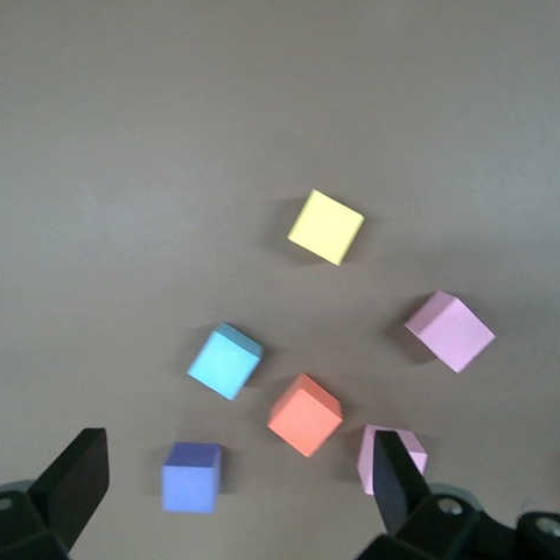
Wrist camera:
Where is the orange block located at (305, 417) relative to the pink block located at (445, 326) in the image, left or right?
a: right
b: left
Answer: b
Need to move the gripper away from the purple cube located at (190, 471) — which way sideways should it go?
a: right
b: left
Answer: a
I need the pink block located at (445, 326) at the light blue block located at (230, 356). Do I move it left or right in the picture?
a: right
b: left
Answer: b
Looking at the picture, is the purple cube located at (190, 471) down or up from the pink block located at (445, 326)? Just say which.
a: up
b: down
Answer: b
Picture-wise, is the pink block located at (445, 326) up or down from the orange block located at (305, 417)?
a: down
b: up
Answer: b
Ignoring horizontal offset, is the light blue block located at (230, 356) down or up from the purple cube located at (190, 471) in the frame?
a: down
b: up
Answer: b
